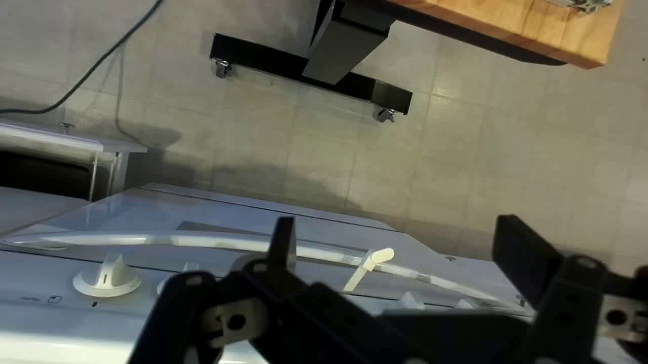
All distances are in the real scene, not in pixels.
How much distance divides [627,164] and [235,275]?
1.94 meters

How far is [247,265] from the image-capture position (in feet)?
0.38

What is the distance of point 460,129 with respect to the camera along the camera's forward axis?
141.3 cm

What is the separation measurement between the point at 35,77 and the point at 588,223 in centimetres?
211.1

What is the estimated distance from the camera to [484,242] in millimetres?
1487

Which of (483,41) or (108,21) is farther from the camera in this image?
(108,21)

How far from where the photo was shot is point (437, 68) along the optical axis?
4.512 feet

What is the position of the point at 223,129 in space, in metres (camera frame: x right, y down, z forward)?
(-0.350, -0.187, 1.256)

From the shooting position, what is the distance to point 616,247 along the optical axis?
1.61m

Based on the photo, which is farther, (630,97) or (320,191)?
(630,97)

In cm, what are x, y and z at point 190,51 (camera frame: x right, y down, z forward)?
(-44.6, -43.8, 122.0)

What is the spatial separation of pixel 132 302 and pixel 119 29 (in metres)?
1.12

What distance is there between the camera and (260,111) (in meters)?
1.27

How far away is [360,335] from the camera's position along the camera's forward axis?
3.14 inches

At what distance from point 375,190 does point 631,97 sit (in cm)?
114.5

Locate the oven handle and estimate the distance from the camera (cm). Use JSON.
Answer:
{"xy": [213, 239], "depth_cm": 47.3}

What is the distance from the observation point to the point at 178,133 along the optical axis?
123.5 cm

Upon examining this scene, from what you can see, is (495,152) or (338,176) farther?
(495,152)
